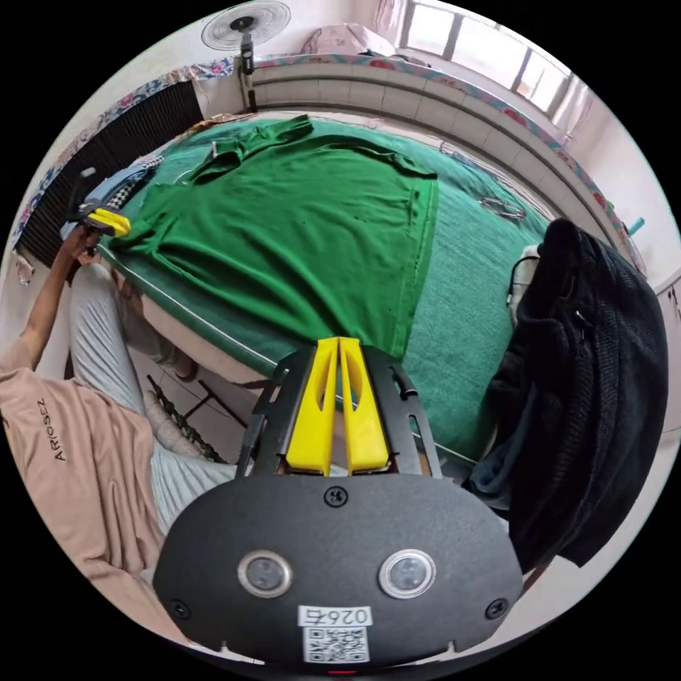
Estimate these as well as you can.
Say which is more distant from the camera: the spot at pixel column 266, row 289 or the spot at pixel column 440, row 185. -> spot at pixel column 440, row 185
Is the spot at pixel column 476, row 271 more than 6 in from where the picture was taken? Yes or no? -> yes
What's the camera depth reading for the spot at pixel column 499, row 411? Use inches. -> 9.1
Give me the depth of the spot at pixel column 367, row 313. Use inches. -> 11.3
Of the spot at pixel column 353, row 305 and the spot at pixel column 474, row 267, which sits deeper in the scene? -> spot at pixel column 474, row 267
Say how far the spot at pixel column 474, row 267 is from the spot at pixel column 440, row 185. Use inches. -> 11.1
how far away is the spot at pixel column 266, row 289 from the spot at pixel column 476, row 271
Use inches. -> 15.5
